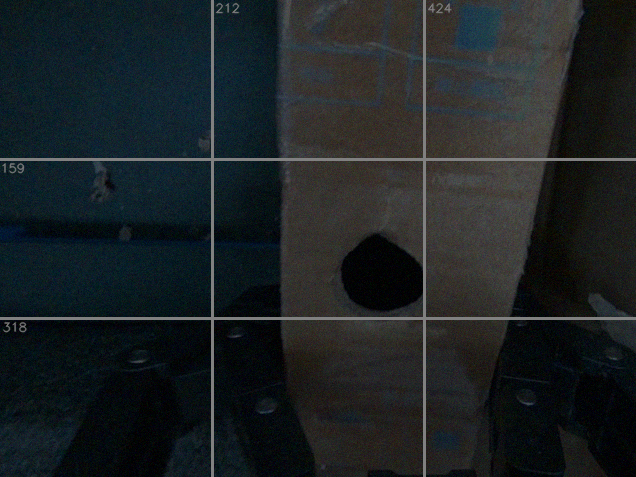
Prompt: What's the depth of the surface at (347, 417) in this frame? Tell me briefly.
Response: 11.2 cm from the camera.

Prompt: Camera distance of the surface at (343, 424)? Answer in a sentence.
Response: It's roughly 11.3 cm from the lens.

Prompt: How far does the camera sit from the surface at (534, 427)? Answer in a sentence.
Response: I'd estimate 8.3 cm.

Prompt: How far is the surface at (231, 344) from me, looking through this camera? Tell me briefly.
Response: Depth: 11.4 cm.

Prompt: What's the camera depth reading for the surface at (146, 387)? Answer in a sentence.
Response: The camera is 9.9 cm from the surface at (146, 387).

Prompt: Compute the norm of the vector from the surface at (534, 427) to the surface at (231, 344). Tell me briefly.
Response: Approximately 6.7 cm.

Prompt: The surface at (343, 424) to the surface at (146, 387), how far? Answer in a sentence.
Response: That's roughly 4.5 cm.

